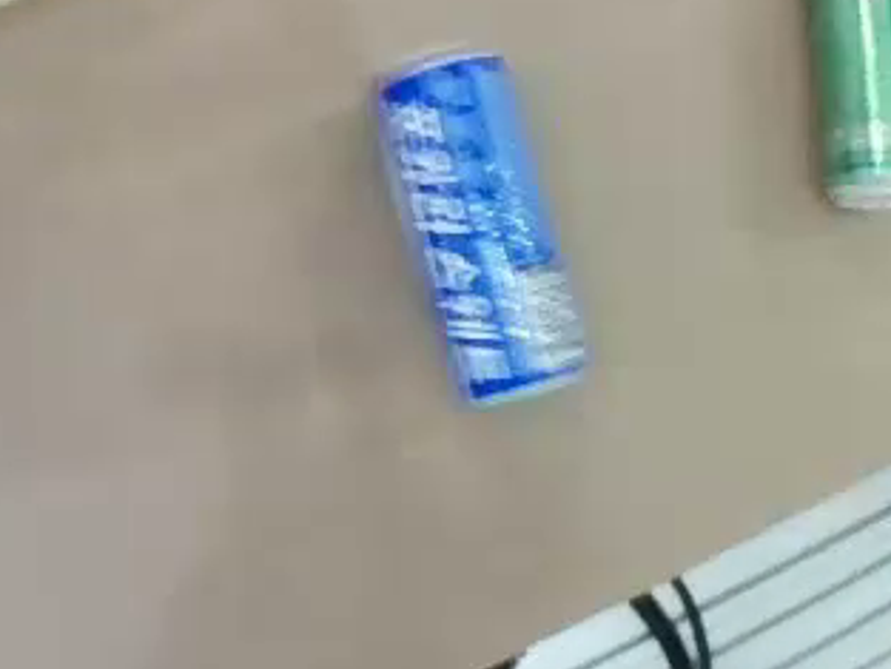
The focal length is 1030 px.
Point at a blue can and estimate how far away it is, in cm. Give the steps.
Location: (454, 143)
Opposite edges: (430, 57), (526, 393)
Apparent size = sqrt((526 - 430)^2 + (393 - 57)^2) = 349 px
Actual size: about 13.1 cm
Depth = focal length * actual size / apparent size = 1030 * 13.1 / 349 = 38.7 cm
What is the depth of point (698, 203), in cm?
44.9
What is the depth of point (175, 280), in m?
0.389
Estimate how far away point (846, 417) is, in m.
0.474
